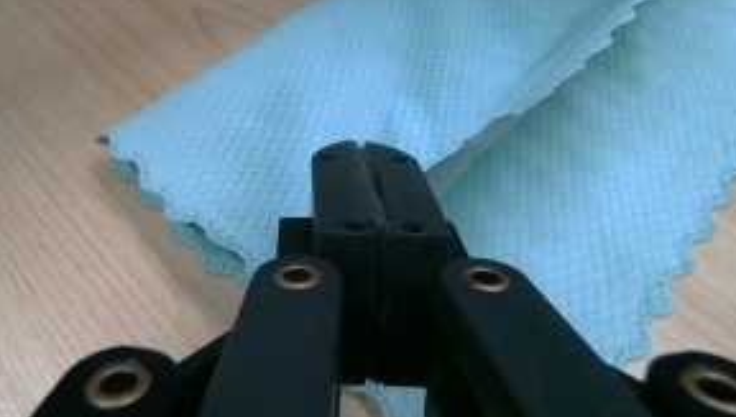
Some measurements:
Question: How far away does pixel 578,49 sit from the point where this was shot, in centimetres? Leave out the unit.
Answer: 18

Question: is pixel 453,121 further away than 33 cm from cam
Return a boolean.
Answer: False

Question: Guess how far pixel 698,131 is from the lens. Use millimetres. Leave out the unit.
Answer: 167

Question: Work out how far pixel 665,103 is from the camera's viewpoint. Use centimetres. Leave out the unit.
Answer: 17

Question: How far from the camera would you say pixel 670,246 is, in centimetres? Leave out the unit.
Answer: 14

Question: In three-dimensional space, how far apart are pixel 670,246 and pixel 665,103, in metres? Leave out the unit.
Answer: 0.05

